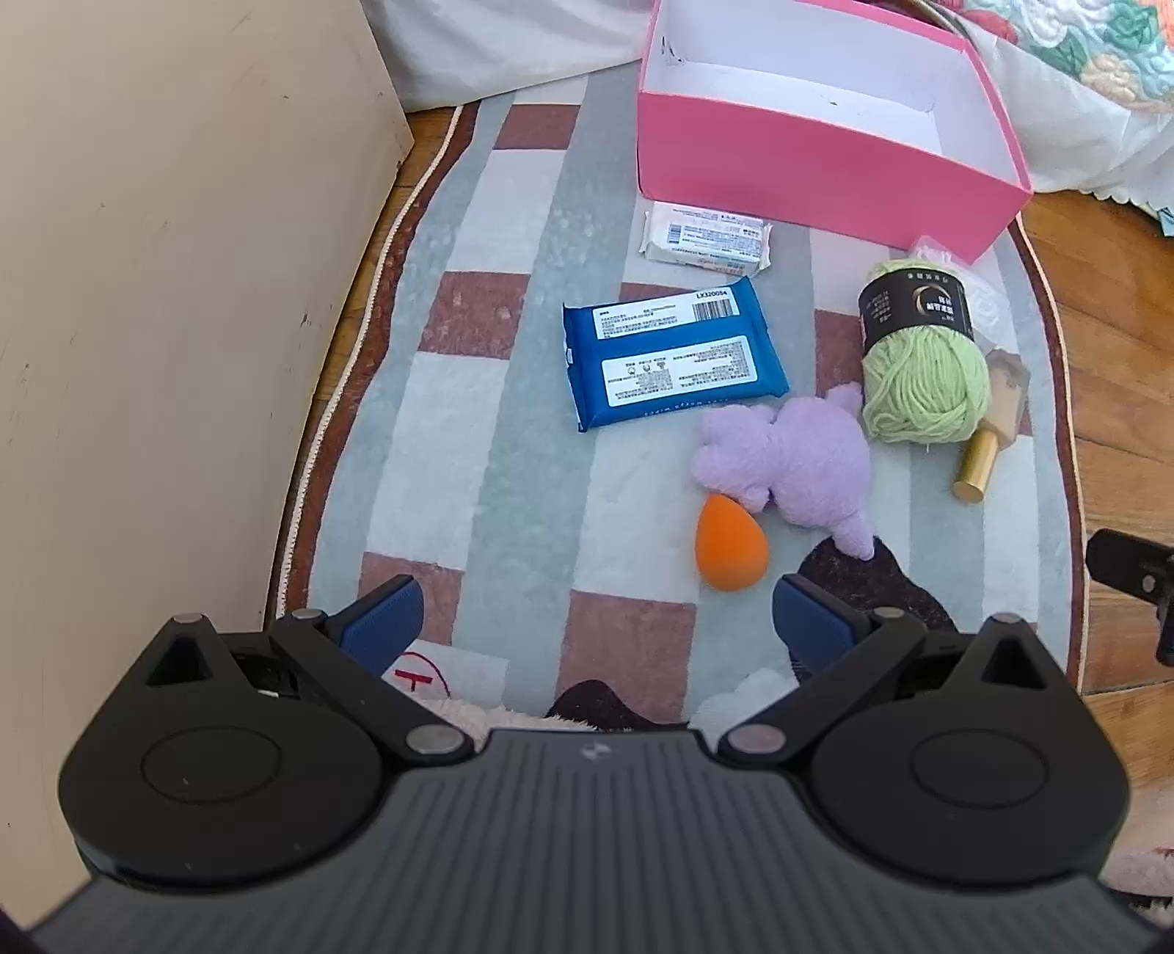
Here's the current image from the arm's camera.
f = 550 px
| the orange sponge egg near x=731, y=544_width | 4.0 cm |
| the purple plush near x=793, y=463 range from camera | 28.6 cm |
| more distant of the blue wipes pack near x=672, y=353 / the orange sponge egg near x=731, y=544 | the blue wipes pack |
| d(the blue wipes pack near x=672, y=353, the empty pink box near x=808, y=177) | 16.0 cm |
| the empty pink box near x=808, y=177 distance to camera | 31.7 cm |
